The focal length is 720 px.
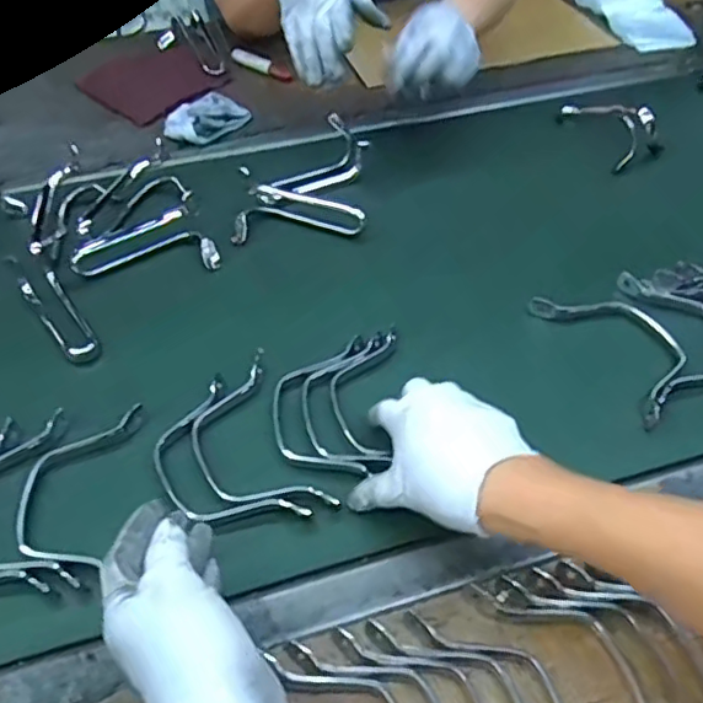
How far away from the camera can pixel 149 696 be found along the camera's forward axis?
1.019 ft

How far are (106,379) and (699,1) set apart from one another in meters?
1.014

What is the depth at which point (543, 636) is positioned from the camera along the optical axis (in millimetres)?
439

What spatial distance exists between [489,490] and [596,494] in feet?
0.187

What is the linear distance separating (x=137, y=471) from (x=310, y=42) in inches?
19.18

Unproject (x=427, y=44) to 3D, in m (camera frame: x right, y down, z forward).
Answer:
(0.074, -0.299, 0.700)

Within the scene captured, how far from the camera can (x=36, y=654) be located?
43.2cm

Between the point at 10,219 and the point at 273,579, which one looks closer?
the point at 273,579

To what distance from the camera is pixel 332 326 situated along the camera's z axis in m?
0.601

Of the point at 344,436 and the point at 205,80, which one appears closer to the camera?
the point at 344,436

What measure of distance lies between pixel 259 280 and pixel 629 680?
1.378 feet

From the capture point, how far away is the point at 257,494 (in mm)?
484

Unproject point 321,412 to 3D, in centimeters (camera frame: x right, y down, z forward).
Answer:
(-2.3, 4.6, 53.8)

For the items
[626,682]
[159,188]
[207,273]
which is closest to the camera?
[626,682]

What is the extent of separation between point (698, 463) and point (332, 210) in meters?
0.384

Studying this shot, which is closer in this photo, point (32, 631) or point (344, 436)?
point (32, 631)

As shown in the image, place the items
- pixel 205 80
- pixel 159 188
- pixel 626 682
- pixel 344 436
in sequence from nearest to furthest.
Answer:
pixel 626 682
pixel 344 436
pixel 159 188
pixel 205 80

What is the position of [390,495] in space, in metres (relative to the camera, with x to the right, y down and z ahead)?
(0.025, 0.092, 0.459)

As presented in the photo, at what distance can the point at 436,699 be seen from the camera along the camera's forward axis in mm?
408

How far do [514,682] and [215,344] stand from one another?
0.336 metres

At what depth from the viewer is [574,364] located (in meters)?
0.584

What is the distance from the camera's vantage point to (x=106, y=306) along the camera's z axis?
62.4cm

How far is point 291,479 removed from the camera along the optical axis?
1.614 ft
